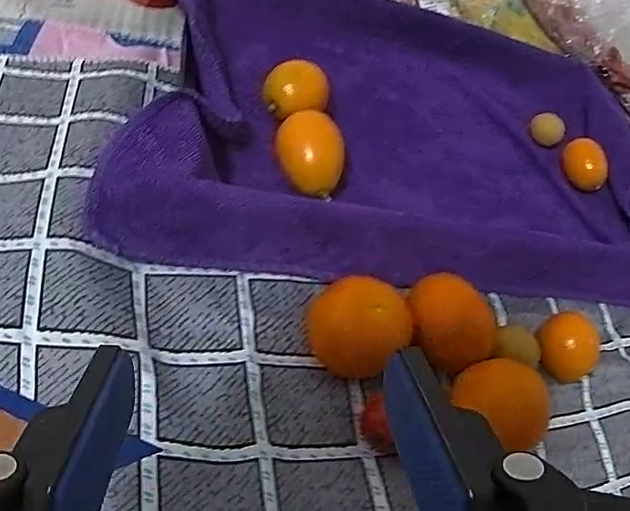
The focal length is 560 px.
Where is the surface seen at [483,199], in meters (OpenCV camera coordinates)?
(0.097, -0.031, 0.311)

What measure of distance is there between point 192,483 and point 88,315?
0.227 ft

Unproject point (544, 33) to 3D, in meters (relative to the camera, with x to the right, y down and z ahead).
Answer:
(0.203, -0.187, 0.428)

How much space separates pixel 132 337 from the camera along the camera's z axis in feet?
0.629

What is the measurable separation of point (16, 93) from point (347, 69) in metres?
0.201

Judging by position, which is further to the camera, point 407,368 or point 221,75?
point 221,75

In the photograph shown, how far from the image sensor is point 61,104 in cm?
24.9

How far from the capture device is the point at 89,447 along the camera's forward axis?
83 mm

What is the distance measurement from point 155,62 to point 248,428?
8.11 inches

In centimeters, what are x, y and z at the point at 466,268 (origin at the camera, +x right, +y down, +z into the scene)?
(7.0, 0.7, 25.2)

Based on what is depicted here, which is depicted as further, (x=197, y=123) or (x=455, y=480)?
(x=197, y=123)

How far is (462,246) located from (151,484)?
16.0cm

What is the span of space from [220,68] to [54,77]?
8.9 cm

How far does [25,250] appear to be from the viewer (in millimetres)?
191

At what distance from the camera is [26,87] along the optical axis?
249mm

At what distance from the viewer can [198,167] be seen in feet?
0.690

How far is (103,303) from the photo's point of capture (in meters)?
0.192

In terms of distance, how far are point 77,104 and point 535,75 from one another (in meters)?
0.340

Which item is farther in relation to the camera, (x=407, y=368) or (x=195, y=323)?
(x=195, y=323)

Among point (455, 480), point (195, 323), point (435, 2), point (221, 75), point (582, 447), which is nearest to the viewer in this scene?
point (455, 480)

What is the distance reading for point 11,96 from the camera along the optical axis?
0.241 meters

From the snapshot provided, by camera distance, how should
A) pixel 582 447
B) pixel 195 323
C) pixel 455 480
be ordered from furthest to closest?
1. pixel 582 447
2. pixel 195 323
3. pixel 455 480

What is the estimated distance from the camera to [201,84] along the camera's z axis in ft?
0.879
